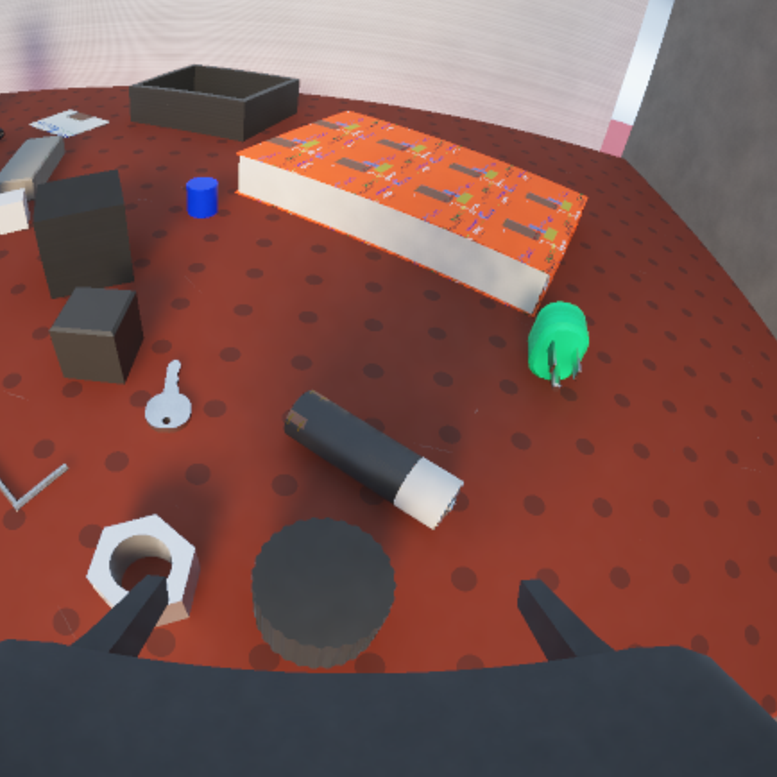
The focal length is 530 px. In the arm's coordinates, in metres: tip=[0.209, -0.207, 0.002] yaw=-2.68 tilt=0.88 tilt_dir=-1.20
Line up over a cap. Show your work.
Cap: pixel (321, 591)
Spot straight below the gripper: (332, 629)
Gap right in the picture ~ -0.003 m
Gap up in the picture ~ 0.012 m
Picture right, in the arm's axes = (cos(yaw), sin(yaw)) = (cos(-2.68), sin(-2.68)) = (-0.895, -0.445)
Picture up, in the arm's axes = (-sin(yaw), cos(yaw)) = (0.445, -0.895)
Move = gap right * picture right + gap up * picture up = -0.003 * (-0.895, -0.445) + 0.012 * (0.445, -0.895) = (0.008, -0.009) m
Goal = tip + move = (0.209, -0.207) + (0.008, -0.009) = (0.217, -0.216) m
Length of the move = sqrt(0.008**2 + (-0.009)**2) = 0.012 m
Lined up before the move (within 0.02 m)? 0.012 < 0.02, so yes
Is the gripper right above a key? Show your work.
Key: pixel (169, 405)
Spot straight below the gripper: (332, 629)
Gap right in the picture ~ -0.070 m
Gap up in the picture ~ 0.096 m
Picture right, in the arm's axes = (cos(yaw), sin(yaw)) = (cos(-2.68), sin(-2.68)) = (-0.895, -0.445)
Picture up, in the arm's axes = (-sin(yaw), cos(yaw)) = (0.445, -0.895)
Move = gap right * picture right + gap up * picture up = -0.070 * (-0.895, -0.445) + 0.096 * (0.445, -0.895) = (0.105, -0.055) m
Goal = tip + move = (0.209, -0.207) + (0.105, -0.055) = (0.314, -0.262) m
Length of the move = sqrt(0.105**2 + (-0.055)**2) = 0.119 m
Lined up (within 0.02 m)? 0.119 >= 0.02, so no
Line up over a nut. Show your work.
Nut: pixel (138, 546)
Spot straight below the gripper: (332, 629)
Gap right in the picture ~ -0.064 m
Gap up in the picture ~ 0.028 m
Picture right, in the arm's axes = (cos(yaw), sin(yaw)) = (cos(-2.68), sin(-2.68)) = (-0.895, -0.445)
Picture up, in the arm's axes = (-sin(yaw), cos(yaw)) = (0.445, -0.895)
Move = gap right * picture right + gap up * picture up = -0.064 * (-0.895, -0.445) + 0.028 * (0.445, -0.895) = (0.070, 0.003) m
Goal = tip + move = (0.209, -0.207) + (0.070, 0.003) = (0.279, -0.204) m
Length of the move = sqrt(0.070**2 + 0.003**2) = 0.070 m
Lined up before the move (within 0.02 m)? 0.070 >= 0.02, so no
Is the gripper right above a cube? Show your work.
Cube: pixel (83, 233)
Spot straight below the gripper: (332, 629)
Gap right in the picture ~ -0.135 m
Gap up in the picture ~ 0.175 m
Picture right, in the arm's axes = (cos(yaw), sin(yaw)) = (cos(-2.68), sin(-2.68)) = (-0.895, -0.445)
Picture up, in the arm's axes = (-sin(yaw), cos(yaw)) = (0.445, -0.895)
Move = gap right * picture right + gap up * picture up = -0.135 * (-0.895, -0.445) + 0.175 * (0.445, -0.895) = (0.199, -0.097) m
Goal = tip + move = (0.209, -0.207) + (0.199, -0.097) = (0.408, -0.304) m
Length of the move = sqrt(0.199**2 + (-0.097)**2) = 0.221 m
Lined up (within 0.02 m)? 0.221 >= 0.02, so no
